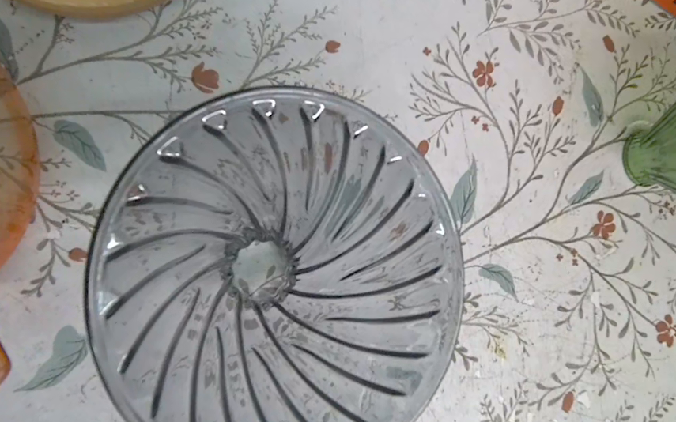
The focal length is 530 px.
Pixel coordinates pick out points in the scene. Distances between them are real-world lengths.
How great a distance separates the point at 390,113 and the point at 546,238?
0.11m

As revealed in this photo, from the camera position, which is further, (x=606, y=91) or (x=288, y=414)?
(x=606, y=91)

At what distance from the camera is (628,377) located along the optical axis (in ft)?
0.95

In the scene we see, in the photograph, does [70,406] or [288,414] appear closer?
[288,414]

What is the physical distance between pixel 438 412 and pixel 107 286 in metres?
0.17

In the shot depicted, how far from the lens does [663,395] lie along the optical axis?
0.967 ft

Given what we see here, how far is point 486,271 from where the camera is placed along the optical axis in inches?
10.53

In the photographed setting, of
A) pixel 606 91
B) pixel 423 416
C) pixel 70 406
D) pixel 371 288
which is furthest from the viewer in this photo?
pixel 606 91

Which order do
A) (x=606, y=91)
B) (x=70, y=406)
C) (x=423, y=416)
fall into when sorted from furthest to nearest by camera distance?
(x=606, y=91) > (x=423, y=416) > (x=70, y=406)

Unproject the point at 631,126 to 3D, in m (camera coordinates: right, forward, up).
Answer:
(0.171, 0.295, 0.046)

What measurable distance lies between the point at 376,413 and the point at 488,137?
0.15 m

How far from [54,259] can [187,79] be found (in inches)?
3.34

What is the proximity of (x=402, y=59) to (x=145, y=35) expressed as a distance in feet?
0.37

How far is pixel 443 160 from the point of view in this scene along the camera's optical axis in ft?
0.86

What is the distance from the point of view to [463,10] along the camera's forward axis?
26.9 centimetres

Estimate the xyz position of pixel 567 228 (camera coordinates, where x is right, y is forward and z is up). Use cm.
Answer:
(12.7, 28.1, -0.9)

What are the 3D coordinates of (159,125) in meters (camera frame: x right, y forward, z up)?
(-0.072, 0.230, 0.032)

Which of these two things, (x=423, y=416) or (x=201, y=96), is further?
(x=423, y=416)

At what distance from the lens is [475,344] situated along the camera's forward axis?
0.868 ft

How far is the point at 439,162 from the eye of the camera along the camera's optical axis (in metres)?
0.26

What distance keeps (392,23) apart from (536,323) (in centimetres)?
16.2

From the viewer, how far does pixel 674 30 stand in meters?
0.31

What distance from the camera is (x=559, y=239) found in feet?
0.92
